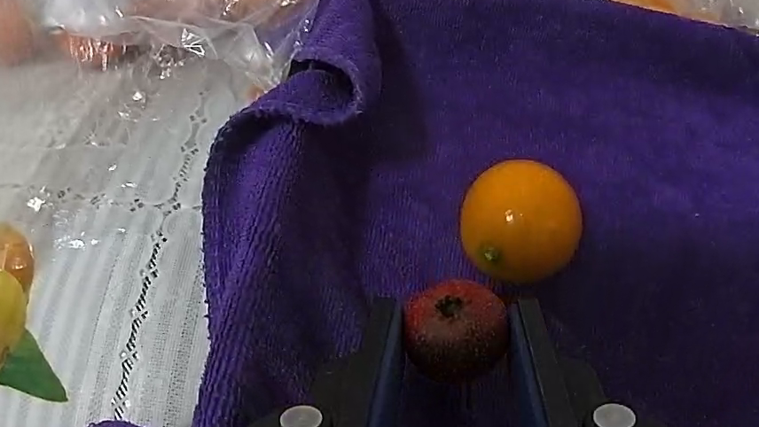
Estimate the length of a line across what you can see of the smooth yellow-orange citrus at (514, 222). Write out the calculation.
True size ≈ 3.4 cm
Edge pixels: (459, 222), (582, 222)
Size in pixels = 582 - 459 = 123 px
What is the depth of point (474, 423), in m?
0.12
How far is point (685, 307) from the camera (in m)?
0.15
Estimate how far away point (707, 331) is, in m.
0.15
